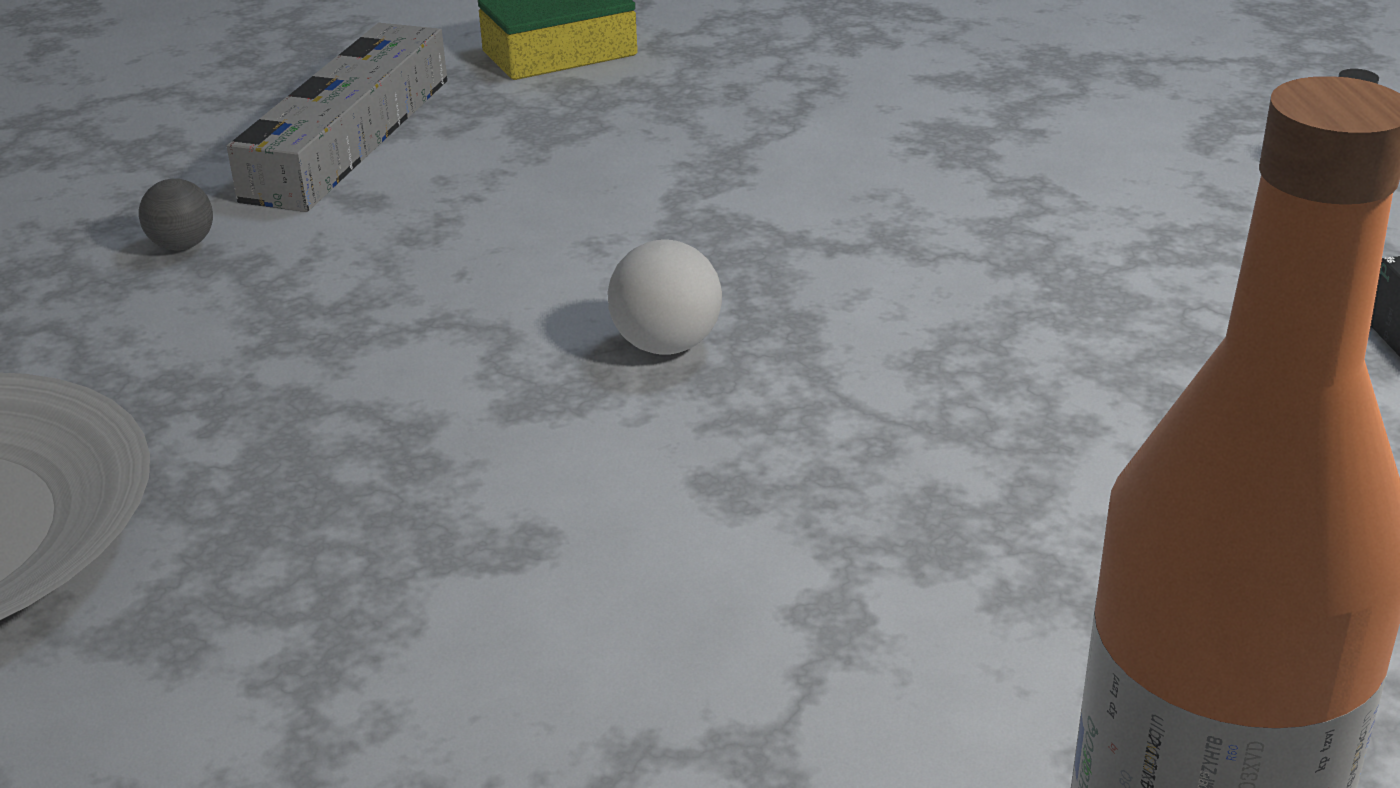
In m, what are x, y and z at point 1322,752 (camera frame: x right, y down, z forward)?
(0.158, 0.091, 0.437)

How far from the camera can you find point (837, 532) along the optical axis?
29.16 inches

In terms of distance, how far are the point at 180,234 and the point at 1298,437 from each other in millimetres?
698

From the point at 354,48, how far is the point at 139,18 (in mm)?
254

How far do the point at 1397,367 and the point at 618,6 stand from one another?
1.861 ft

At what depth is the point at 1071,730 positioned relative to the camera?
0.64 m

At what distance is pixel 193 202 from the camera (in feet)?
3.11

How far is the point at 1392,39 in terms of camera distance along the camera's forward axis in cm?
117.9

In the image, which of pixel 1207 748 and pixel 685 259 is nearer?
pixel 1207 748

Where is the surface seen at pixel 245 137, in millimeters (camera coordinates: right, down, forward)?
(-264, -149, 1001)

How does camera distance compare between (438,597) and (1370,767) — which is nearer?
(1370,767)

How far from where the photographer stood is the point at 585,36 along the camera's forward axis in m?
1.16

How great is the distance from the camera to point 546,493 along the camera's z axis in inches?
30.28

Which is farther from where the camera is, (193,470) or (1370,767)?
(193,470)

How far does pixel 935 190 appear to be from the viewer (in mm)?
1007

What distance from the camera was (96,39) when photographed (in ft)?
4.06

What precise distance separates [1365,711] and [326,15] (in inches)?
39.53
